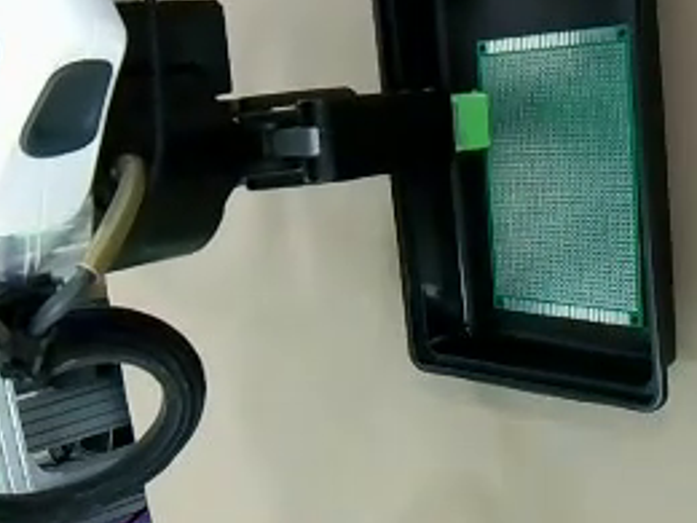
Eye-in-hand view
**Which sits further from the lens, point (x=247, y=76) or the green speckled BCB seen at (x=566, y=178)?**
Point (x=247, y=76)

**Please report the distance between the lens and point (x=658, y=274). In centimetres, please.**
About 33.0 cm

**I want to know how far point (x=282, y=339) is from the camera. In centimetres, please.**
About 56.8 cm

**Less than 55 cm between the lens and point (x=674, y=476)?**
Yes

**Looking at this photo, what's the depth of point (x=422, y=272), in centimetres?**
About 42.9 cm

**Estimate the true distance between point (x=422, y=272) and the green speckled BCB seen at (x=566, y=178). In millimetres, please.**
About 81 mm

